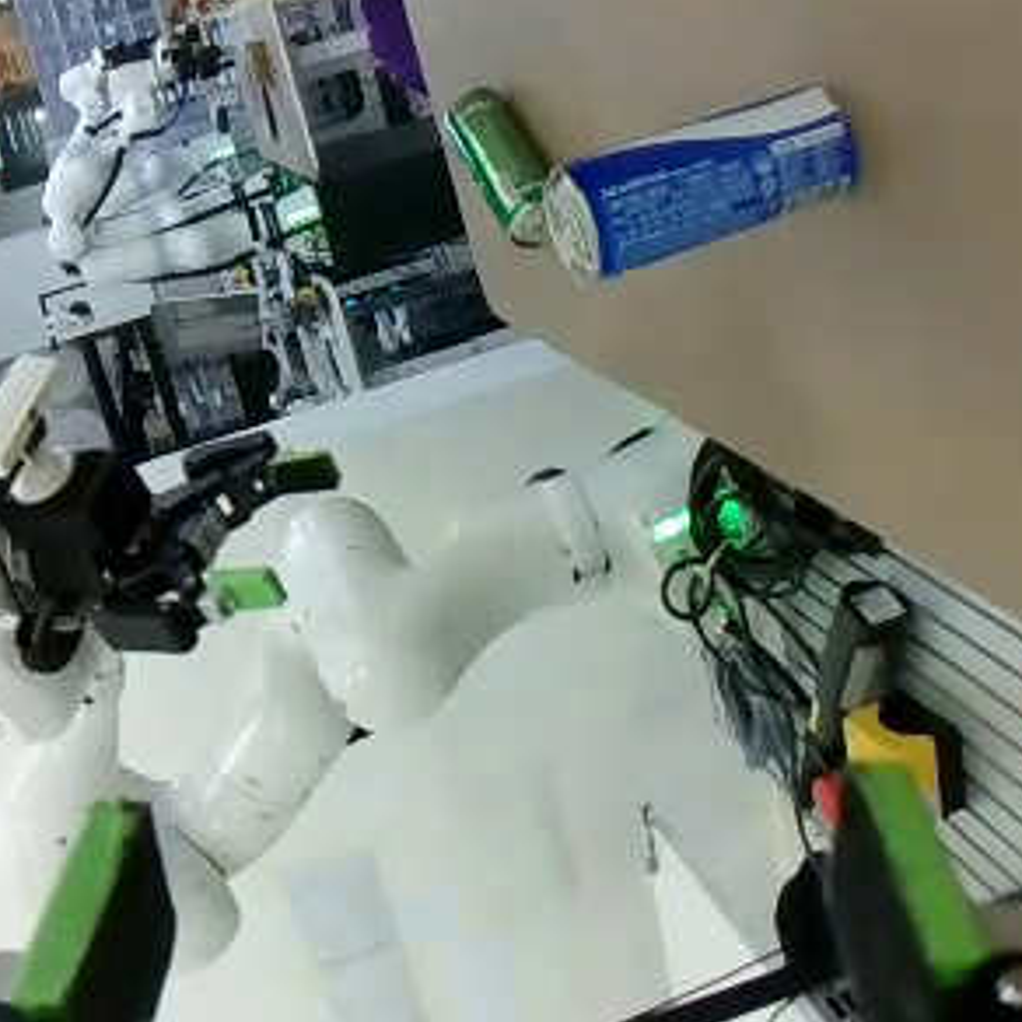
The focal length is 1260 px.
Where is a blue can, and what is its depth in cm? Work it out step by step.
Position in the image: (638, 204)
Edge pixels: (682, 128), (718, 234)
Size in pixels = √((718 - 682)² + (234 - 128)²) = 112 px
Real size ≈ 4.8 cm
Distance = focal length · real size / size in pixels = 1260 · 4.8 / 112 = 54.0 cm
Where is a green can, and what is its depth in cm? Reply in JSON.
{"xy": [484, 127], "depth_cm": 93.5}
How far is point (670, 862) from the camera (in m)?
1.233
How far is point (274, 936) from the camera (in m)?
2.196
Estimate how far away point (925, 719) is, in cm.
83.9
